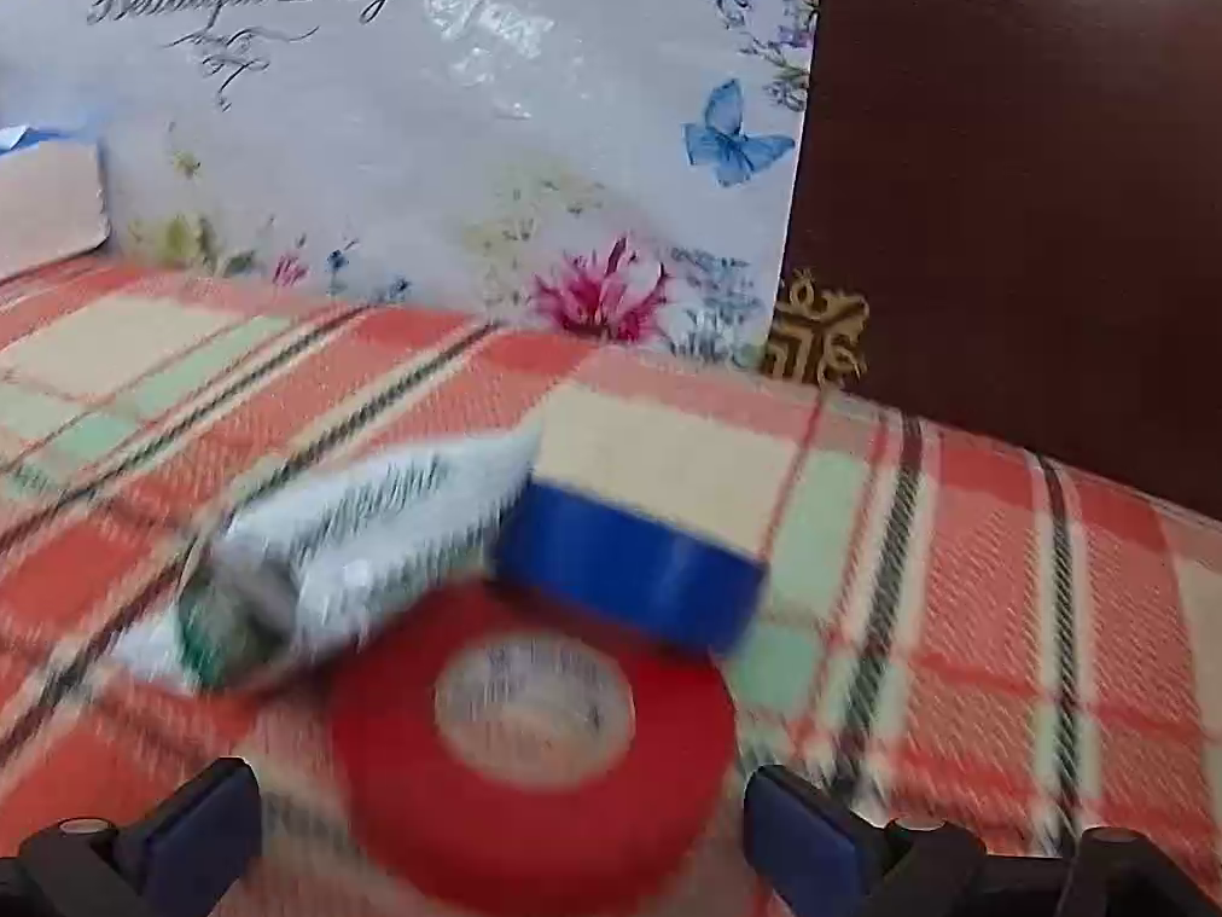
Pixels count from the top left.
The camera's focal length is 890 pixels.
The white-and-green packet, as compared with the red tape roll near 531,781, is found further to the left in the image.
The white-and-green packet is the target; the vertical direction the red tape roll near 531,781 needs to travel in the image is up.
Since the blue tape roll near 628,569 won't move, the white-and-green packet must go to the right in the image to meet it.
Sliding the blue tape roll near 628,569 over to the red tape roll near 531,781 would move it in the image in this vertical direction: down.
